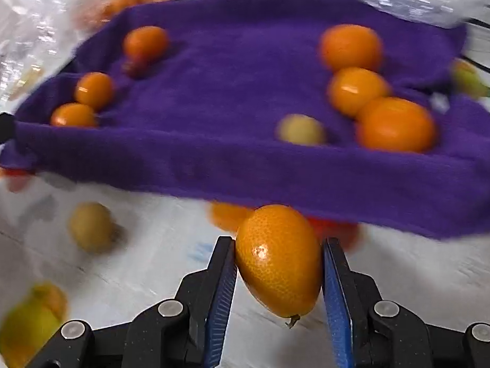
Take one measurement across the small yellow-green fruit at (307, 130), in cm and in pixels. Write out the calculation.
Actual size ~ 2.7 cm
Edges: (277, 127), (324, 132)
Size in pixels = sqrt((324 - 277)**2 + (132 - 127)**2) = 47 px
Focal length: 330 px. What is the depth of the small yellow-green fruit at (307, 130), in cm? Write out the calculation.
Distance = focal length * actual size / size in pixels = 330 * 2.7 / 47 = 19.0 cm
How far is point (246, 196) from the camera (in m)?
0.171
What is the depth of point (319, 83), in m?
0.229
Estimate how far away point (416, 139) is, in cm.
15.3
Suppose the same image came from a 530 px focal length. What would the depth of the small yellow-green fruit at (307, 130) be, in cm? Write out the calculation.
Distance = focal length * actual size / size in pixels = 530 * 2.7 / 47 = 30.4 cm
